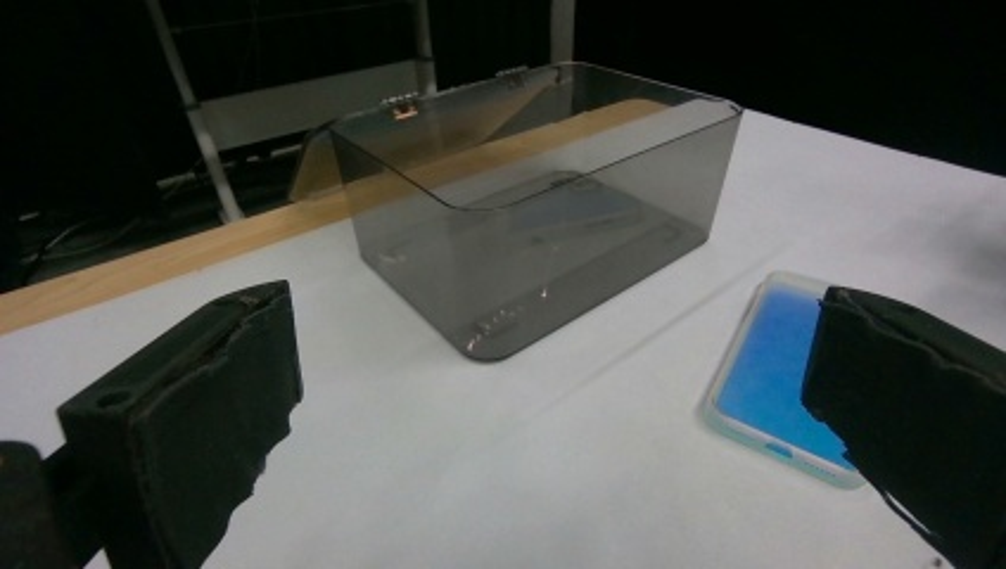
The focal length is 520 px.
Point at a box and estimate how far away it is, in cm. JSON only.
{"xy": [532, 178], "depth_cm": 47.4}
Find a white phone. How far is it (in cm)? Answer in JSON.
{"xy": [755, 411], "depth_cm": 25.8}
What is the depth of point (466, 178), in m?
0.428
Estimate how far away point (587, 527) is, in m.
0.215
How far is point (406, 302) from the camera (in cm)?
33.7
